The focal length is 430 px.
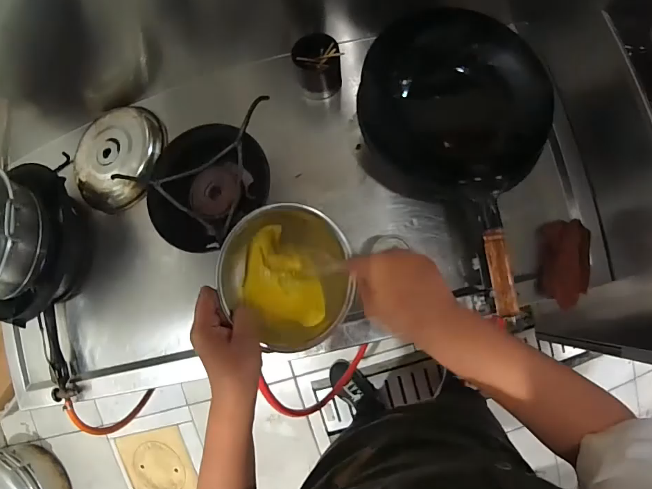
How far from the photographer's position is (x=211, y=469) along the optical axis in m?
0.361

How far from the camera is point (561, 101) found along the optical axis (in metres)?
0.761

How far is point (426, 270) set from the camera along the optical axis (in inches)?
14.00

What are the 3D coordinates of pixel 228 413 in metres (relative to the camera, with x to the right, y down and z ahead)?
(-0.096, 0.157, 0.374)

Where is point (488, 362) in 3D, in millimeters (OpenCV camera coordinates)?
(132, 95, 321)

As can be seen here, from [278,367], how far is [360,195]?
0.829 metres

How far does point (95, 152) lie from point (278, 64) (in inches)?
17.77

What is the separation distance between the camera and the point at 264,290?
1.603ft

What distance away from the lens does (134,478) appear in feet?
4.553

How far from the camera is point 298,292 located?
49.5 cm

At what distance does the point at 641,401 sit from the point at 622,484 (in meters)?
1.540

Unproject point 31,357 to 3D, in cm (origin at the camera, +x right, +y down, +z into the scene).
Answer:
(-68.4, 22.7, 77.9)

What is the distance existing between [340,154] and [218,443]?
1.932 feet

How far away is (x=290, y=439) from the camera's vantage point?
1.304 meters

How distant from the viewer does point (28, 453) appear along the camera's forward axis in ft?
4.621

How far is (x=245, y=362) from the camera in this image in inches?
15.32

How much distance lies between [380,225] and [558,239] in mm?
320
